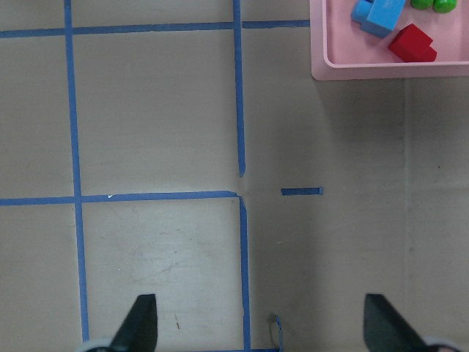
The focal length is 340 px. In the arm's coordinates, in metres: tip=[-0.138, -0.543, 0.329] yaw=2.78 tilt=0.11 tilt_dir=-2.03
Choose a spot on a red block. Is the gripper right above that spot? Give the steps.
Red block: at (412, 43)
Going straight down, the gripper lands at: (244, 214)
Offset right in the image ≈ 0.227 m
Offset up in the image ≈ 0.229 m
Image right, in the arm's axes = (cos(yaw), sin(yaw)) = (cos(2.78), sin(2.78)) = (-0.935, 0.354)
Image up, in the arm's axes = (-sin(yaw), cos(yaw)) = (-0.354, -0.935)
Move = offset right × image right + offset up × image up = 0.227 × (-0.935, 0.354) + 0.229 × (-0.354, -0.935) = (-0.293, -0.134) m
New position = tip + move = (-0.138, -0.543) + (-0.293, -0.134) = (-0.431, -0.677) m
Distance to move = √((-0.293)² + (-0.134)²) = 0.322 m
Lined up (within 0.02 m)? 0.322 ≥ 0.02, so no
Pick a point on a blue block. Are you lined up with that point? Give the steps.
Blue block: at (377, 14)
Going straight down, the gripper lands at: (244, 214)
Offset right in the image ≈ 0.178 m
Offset up in the image ≈ 0.266 m
Image right, in the arm's axes = (cos(yaw), sin(yaw)) = (cos(2.78), sin(2.78)) = (-0.935, 0.354)
Image up, in the arm's axes = (-sin(yaw), cos(yaw)) = (-0.354, -0.935)
Move = offset right × image right + offset up × image up = 0.178 × (-0.935, 0.354) + 0.266 × (-0.354, -0.935) = (-0.261, -0.186) m
New position = tip + move = (-0.138, -0.543) + (-0.261, -0.186) = (-0.399, -0.729) m
Distance to move = √((-0.261)² + (-0.186)²) = 0.320 m
Lined up (within 0.02 m)? 0.320 ≥ 0.02, so no
